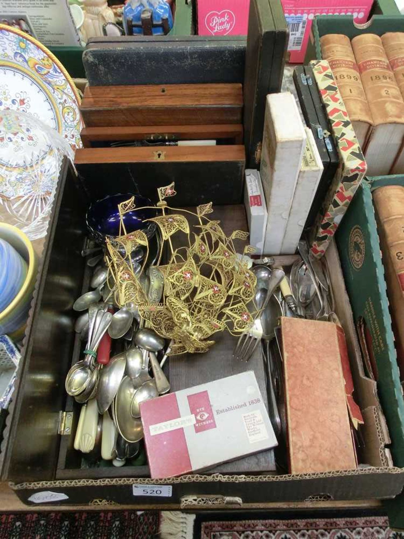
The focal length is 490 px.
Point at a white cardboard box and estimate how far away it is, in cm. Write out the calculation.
Pixel: (280, 164)
Endpoints: (274, 253), (285, 91)
Size in the image = sqrt((285 - 274)^2 + (253 - 91)^2) = 162 px
Actual size: about 17.7 cm
Distance = focal length * actual size / size in the image = 490 * 17.7 / 162 = 53.5 cm
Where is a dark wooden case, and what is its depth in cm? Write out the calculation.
Pixel: (165, 169)
Endpoints: (76, 168), (243, 175)
Size in the image = sqrt((243 - 76)^2 + (175 - 168)^2) = 167 px
Actual size: about 20.6 cm
Distance = focal length * actual size / size in the image = 490 * 20.6 / 167 = 60.4 cm
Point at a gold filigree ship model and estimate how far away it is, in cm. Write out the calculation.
Pixel: (185, 276)
Endpoints: (118, 207), (243, 331)
Size in the image = sqrt((243 - 118)^2 + (331 - 207)^2) = 176 px
Actual size: about 19.3 cm
Distance = focal length * actual size / size in the image = 490 * 19.3 / 176 = 53.7 cm
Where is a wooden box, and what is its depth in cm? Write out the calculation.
Pixel: (162, 105)
Endpoints: (80, 107), (242, 103)
Size in the image = sqrt((242 - 80)^2 + (107 - 103)^2) = 162 px
Actual size: about 20.0 cm
Distance = focal length * actual size / size in the image = 490 * 20.0 / 162 = 60.5 cm
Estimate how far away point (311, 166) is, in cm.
54.4
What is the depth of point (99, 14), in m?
0.80
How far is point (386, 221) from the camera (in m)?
0.60
